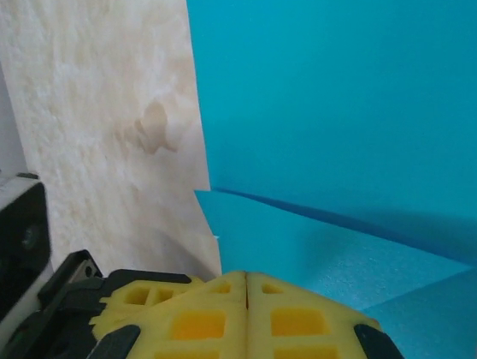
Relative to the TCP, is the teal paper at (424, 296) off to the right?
yes
